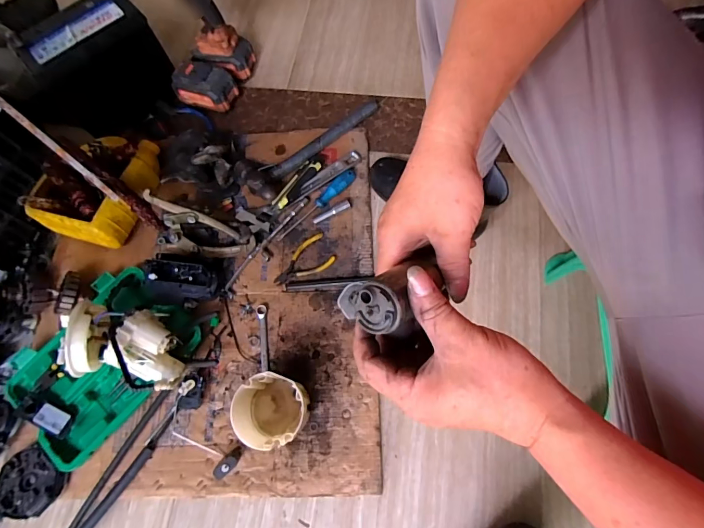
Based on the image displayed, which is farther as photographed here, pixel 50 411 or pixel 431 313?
pixel 50 411

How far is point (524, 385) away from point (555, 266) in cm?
54.7

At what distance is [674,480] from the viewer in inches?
8.12

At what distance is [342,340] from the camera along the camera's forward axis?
0.696 meters

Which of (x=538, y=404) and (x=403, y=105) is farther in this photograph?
(x=403, y=105)

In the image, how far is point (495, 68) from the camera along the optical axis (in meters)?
0.277

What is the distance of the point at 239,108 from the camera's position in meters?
0.915

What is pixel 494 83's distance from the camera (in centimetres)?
28.1

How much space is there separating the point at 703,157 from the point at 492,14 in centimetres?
20.5

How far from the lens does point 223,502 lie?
0.641 metres

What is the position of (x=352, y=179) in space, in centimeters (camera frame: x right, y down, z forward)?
(0.1, -16.8, 79.6)

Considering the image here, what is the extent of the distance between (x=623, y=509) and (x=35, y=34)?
3.514 ft

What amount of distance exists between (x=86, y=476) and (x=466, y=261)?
0.726 metres

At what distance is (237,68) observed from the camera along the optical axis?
2.990 feet

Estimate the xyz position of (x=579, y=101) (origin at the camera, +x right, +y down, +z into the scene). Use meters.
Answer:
(0.198, -0.141, 0.348)

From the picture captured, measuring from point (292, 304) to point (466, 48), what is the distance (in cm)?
53.9

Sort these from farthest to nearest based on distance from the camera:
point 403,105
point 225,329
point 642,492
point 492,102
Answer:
1. point 403,105
2. point 225,329
3. point 492,102
4. point 642,492

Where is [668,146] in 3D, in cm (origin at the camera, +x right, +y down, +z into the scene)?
(25.6, -9.5, 32.3)

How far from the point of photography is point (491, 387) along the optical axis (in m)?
0.231

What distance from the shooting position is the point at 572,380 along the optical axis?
0.657 m

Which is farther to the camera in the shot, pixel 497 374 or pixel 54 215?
pixel 54 215

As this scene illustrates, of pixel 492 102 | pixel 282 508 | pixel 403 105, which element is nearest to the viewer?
pixel 492 102

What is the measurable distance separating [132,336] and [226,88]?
0.565 m
